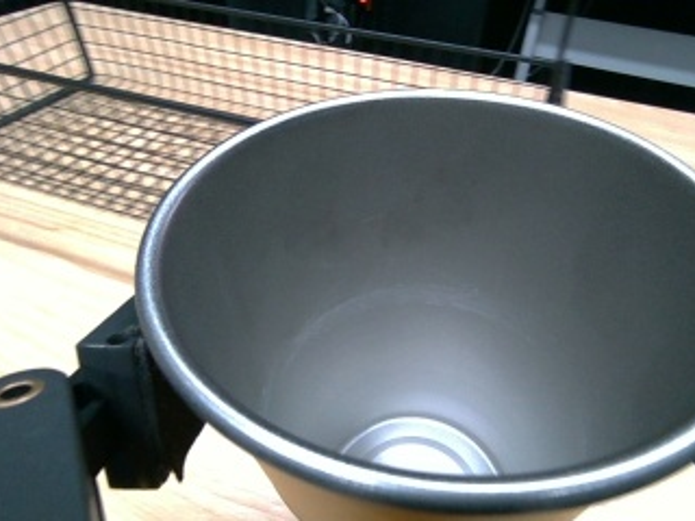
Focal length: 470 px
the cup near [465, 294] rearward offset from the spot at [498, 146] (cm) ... 2.2
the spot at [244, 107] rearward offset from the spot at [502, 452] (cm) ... 25.9
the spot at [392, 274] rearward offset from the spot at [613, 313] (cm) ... 3.0
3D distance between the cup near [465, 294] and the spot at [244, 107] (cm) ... 31.4
